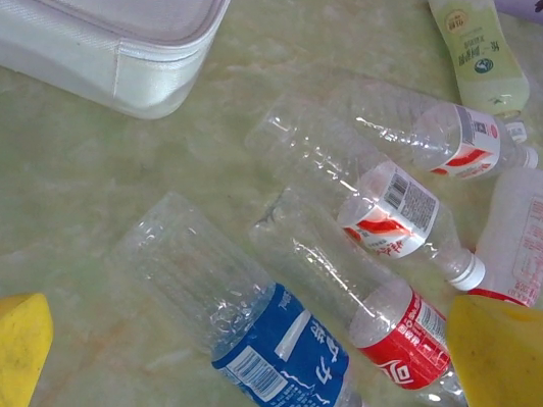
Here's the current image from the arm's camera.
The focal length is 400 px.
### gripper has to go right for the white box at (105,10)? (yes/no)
No.

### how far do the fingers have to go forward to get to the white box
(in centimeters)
About 19 cm.

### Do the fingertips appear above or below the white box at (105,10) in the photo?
Below.

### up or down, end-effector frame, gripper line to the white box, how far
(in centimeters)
4 cm up.

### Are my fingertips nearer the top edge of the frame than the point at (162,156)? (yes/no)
No.

